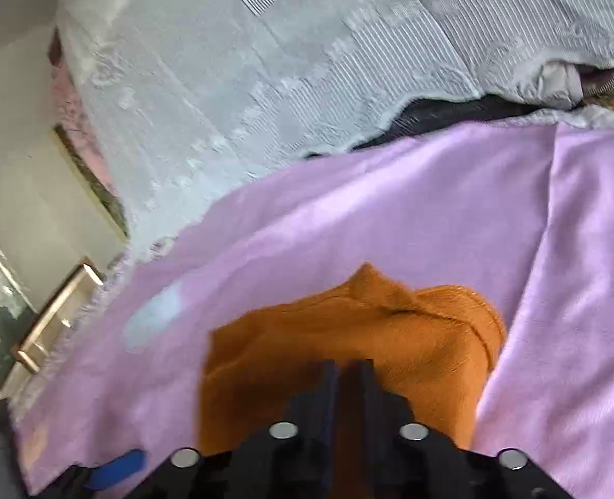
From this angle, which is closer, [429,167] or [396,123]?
[429,167]

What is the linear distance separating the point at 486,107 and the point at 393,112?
0.145m

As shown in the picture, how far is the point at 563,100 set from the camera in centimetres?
28.9

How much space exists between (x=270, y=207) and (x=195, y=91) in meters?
0.373

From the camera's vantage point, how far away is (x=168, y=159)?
75.5 cm

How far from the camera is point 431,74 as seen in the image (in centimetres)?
39.6

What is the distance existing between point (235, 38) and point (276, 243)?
422 millimetres

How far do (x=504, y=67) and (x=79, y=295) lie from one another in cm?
178.2

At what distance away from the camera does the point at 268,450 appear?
0.062m

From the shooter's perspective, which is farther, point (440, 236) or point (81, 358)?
point (81, 358)

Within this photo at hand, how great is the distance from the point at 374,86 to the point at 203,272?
1.207ft

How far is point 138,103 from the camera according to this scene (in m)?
0.680

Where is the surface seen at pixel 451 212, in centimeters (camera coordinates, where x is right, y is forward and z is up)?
(12.2, 25.4, 3.4)

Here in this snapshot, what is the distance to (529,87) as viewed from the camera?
1.016 feet

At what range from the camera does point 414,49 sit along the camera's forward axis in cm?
38.3

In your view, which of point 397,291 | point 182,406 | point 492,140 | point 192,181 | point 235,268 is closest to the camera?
point 397,291

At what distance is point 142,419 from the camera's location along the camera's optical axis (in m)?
0.234

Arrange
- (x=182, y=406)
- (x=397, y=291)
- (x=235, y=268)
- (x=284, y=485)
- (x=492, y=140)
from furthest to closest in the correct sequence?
(x=235, y=268) > (x=492, y=140) > (x=182, y=406) > (x=397, y=291) > (x=284, y=485)

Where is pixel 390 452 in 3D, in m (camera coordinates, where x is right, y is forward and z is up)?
(0.019, 0.063, -0.048)

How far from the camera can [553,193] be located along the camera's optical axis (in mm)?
190

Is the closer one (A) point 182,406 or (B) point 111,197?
(A) point 182,406

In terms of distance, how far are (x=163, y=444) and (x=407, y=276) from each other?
23.1 centimetres

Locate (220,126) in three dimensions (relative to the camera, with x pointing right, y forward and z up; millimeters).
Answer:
(-189, 635, 264)
